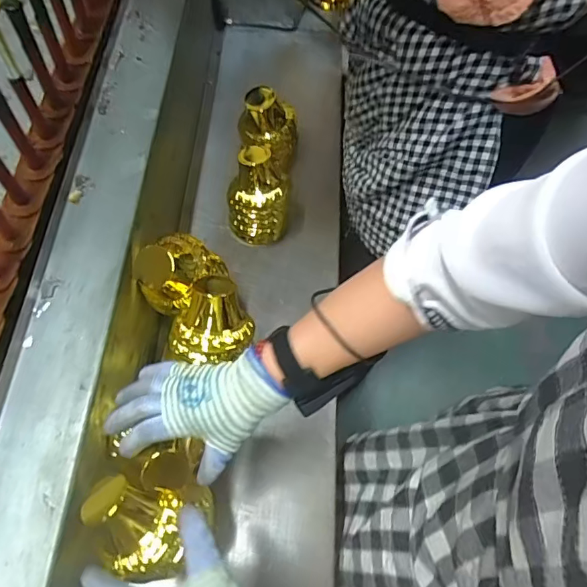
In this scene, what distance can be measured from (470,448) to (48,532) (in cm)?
41.5

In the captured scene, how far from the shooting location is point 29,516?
1.490ft

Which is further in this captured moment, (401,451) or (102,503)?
(401,451)

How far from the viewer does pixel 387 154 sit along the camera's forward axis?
25.81 inches

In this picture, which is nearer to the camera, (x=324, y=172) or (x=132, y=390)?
(x=132, y=390)

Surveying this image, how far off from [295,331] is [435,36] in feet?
1.17

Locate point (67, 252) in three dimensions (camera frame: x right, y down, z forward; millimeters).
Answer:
(-269, -48, 576)

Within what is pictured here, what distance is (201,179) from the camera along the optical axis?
34.07 inches

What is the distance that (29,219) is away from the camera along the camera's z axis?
57.4 centimetres

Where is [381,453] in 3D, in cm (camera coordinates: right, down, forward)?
(12.1, 22.0, 66.5)

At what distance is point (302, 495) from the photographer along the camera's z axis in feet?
2.13

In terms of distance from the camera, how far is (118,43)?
739mm

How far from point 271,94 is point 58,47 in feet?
0.98

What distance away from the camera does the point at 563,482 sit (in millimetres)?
256

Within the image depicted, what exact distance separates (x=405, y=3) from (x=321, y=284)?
398 millimetres

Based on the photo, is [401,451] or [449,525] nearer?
[449,525]

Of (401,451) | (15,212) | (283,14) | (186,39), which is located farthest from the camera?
(283,14)

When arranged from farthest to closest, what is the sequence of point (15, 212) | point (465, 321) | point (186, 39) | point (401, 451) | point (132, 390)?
1. point (186, 39)
2. point (401, 451)
3. point (15, 212)
4. point (132, 390)
5. point (465, 321)

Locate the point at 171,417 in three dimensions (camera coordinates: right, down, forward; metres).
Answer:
(-0.117, 0.119, 0.462)

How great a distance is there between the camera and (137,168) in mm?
638

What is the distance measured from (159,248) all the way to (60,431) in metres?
0.22

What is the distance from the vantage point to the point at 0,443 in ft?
1.58

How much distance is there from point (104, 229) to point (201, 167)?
0.33 m
